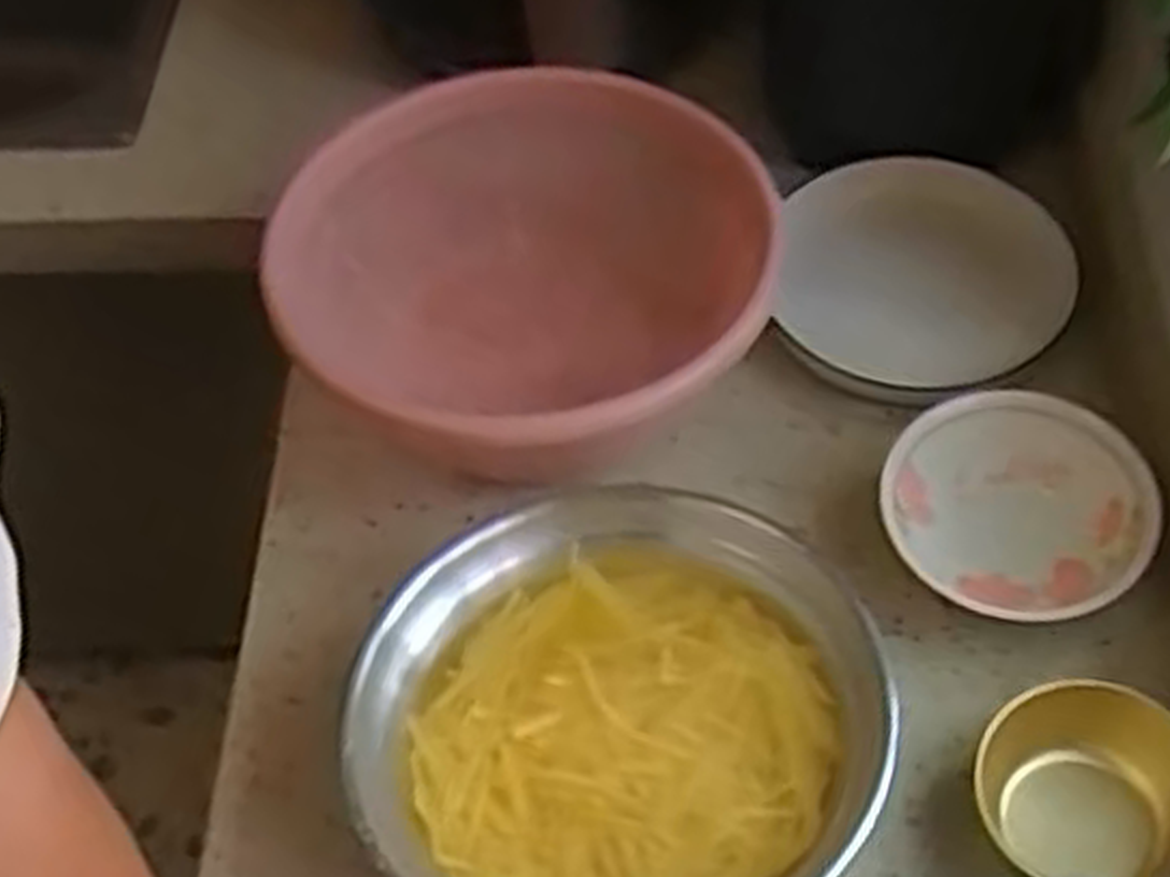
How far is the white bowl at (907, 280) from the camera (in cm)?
92.0
